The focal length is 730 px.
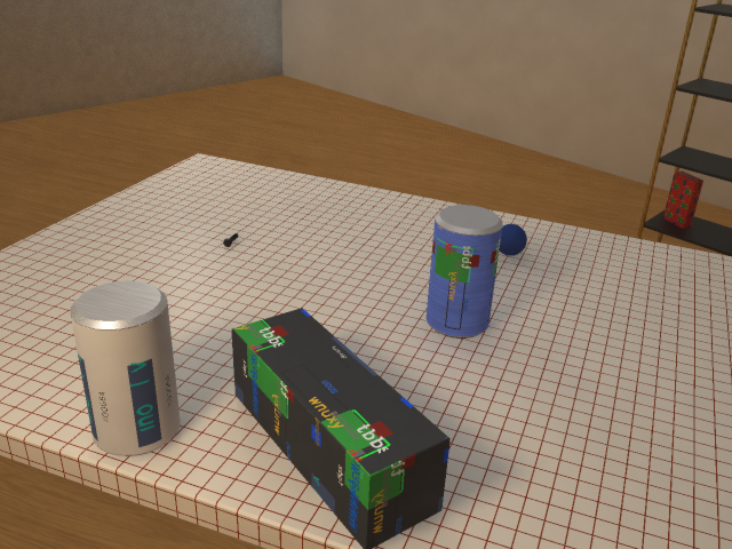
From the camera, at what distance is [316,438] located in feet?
1.693

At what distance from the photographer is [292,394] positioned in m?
0.533

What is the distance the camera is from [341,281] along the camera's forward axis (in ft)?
2.712

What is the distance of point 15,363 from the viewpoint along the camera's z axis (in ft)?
2.204

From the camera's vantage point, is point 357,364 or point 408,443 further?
point 357,364

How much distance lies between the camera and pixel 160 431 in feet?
1.864

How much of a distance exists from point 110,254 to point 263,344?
0.361m

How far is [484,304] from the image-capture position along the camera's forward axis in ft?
2.349

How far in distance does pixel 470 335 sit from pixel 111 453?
348 mm

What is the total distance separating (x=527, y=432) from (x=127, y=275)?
1.557 feet

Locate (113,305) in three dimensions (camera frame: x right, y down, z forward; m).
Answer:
(-0.180, 0.023, 0.530)

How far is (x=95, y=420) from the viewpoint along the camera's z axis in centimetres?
55.7

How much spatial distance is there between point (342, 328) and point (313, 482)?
0.736ft

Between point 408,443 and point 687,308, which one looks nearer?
point 408,443

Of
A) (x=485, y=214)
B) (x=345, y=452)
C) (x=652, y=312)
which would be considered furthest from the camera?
(x=652, y=312)

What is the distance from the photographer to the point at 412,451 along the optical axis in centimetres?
48.1

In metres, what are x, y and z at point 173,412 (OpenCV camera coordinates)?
(-0.150, 0.108, 0.577)
